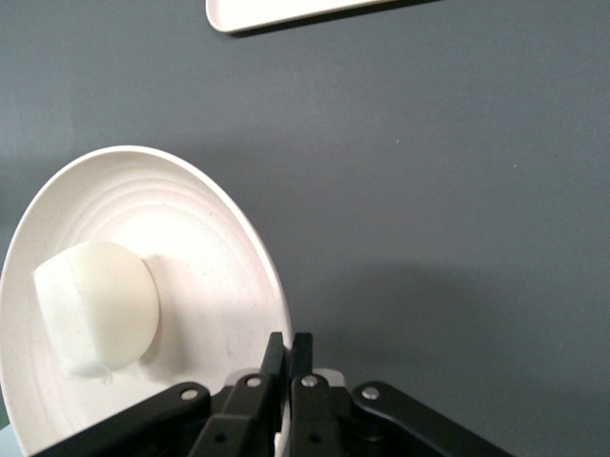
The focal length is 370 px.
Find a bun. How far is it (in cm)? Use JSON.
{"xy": [96, 305], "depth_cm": 17.1}
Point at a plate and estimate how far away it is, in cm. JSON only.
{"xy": [219, 257], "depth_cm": 18.8}
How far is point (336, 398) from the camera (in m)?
0.11
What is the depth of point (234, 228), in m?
0.18
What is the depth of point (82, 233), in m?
0.21
